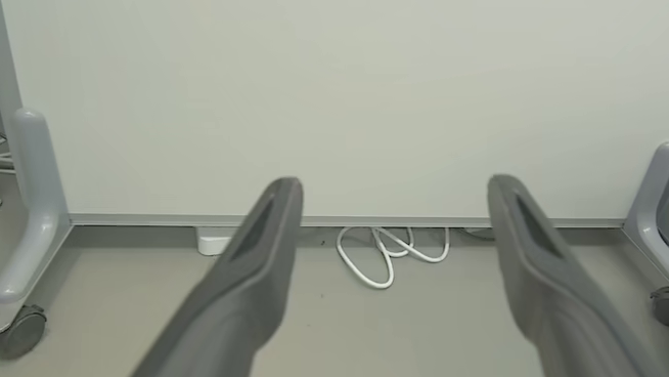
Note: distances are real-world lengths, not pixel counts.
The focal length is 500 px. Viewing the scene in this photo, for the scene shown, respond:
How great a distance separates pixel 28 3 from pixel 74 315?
0.398 meters

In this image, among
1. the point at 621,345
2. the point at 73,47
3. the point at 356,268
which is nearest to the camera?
the point at 621,345

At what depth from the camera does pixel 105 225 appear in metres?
0.881

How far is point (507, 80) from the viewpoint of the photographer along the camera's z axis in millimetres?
674

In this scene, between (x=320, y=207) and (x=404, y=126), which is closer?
(x=404, y=126)

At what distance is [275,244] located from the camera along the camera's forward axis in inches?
3.68

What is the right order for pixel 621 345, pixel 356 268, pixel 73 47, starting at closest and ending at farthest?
pixel 621 345 → pixel 73 47 → pixel 356 268

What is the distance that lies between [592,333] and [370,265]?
768mm

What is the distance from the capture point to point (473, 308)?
0.752 meters

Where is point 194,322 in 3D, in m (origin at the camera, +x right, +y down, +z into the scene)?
(-0.020, 0.019, 0.077)

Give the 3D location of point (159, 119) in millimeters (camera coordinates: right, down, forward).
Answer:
(-229, -93, 698)

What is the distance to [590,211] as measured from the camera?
817 millimetres

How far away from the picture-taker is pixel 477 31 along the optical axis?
63.4cm

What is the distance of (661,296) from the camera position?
73.8cm

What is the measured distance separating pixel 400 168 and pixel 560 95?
26.1 centimetres

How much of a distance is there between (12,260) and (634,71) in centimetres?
88.5

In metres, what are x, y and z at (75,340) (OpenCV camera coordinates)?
(-0.324, 0.192, 0.694)

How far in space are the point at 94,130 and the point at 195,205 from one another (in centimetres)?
16.9

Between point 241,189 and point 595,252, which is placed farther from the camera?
point 595,252

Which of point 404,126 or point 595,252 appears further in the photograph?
point 595,252

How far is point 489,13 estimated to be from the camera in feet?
2.037

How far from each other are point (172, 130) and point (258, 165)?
123 mm

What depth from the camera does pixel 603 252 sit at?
877 millimetres
